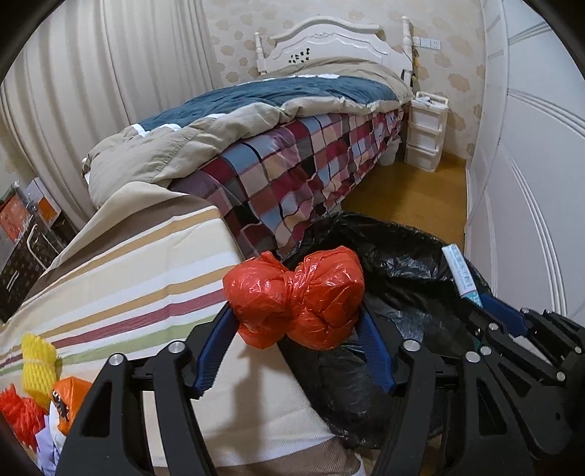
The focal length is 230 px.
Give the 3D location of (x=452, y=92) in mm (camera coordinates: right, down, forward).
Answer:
(1249, -1205, 1114)

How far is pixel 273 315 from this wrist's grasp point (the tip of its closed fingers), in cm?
3.1

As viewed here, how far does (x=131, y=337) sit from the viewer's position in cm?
13.7

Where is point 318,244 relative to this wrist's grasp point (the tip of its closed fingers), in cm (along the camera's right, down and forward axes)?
(3.1, -3.7, 14.9)

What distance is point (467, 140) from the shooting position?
50.86 inches

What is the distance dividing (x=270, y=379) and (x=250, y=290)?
0.195 feet

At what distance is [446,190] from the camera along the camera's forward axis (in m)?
1.251

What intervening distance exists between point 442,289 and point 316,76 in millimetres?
1569

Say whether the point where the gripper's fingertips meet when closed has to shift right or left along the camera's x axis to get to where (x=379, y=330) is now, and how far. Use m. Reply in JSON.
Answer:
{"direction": "right", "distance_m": 0.035}

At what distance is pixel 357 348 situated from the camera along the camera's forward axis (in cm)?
26.4

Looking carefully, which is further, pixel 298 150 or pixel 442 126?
pixel 442 126

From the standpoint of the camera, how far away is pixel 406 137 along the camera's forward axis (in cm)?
142.6

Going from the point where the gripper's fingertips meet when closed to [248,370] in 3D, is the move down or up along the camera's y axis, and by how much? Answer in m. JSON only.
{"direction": "down", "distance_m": 0.040}

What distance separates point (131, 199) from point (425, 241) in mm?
392

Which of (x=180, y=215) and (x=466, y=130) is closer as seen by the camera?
(x=180, y=215)

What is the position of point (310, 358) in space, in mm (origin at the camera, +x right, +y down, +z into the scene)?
(20, 135, 246)

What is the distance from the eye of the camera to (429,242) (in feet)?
0.872

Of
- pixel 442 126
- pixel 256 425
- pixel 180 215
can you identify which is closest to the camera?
pixel 256 425

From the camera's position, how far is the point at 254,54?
1.747 metres

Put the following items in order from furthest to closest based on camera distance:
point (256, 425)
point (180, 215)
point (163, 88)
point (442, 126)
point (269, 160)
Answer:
point (163, 88) > point (442, 126) > point (269, 160) > point (180, 215) > point (256, 425)

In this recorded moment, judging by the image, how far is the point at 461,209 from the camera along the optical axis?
3.645 ft

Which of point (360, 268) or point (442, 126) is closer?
point (360, 268)

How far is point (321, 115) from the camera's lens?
23.44 inches

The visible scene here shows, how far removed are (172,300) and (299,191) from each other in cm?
49.5

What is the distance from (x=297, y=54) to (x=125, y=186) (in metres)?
2.228

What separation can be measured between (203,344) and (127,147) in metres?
0.608

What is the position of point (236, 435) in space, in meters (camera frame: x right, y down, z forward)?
(-0.032, 0.106, 0.089)
